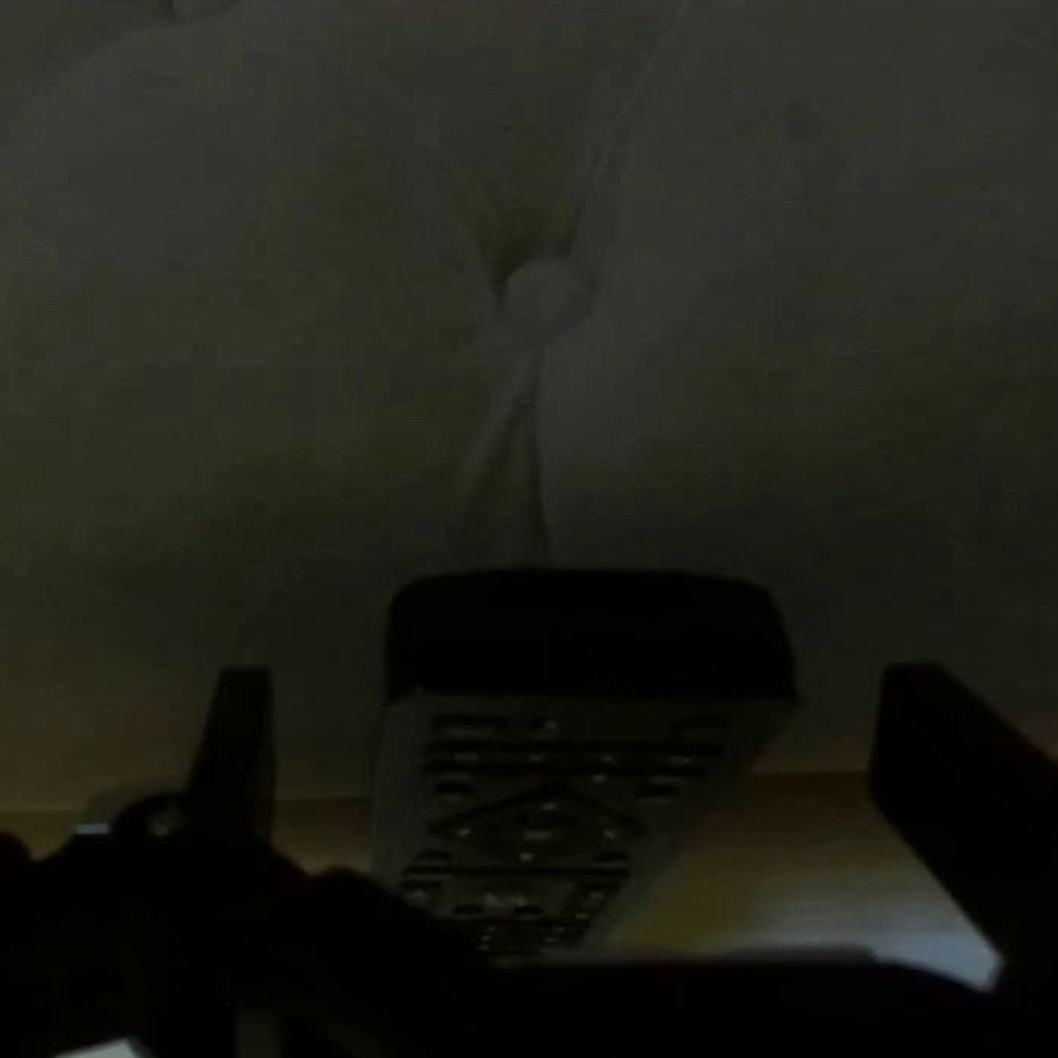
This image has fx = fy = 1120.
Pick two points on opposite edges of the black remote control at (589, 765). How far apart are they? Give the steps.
Actual span ≈ 5.2 cm
Edge pixels: (378, 761), (746, 768)
Span in the image = √((746 − 378)² + (768 − 761)²) = 368 px
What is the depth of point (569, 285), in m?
0.228
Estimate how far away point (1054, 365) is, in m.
0.194
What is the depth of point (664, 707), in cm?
14.3
